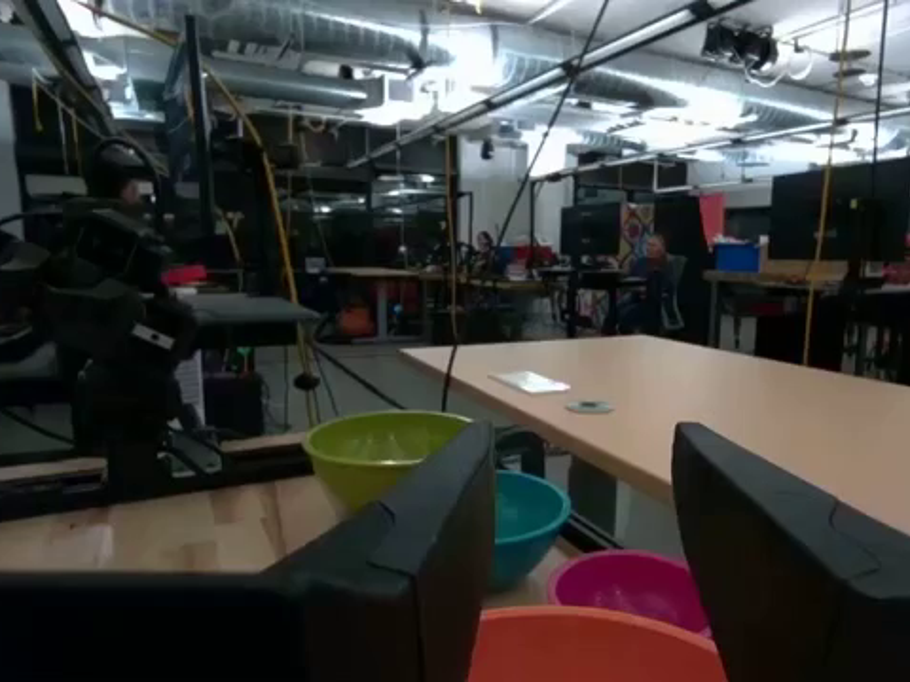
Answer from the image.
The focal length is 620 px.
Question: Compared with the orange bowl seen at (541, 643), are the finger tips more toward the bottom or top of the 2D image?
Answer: top

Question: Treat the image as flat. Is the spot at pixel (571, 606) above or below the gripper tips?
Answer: below

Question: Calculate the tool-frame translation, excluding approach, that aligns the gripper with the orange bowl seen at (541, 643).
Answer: left by 1 millimetre, then down by 194 millimetres

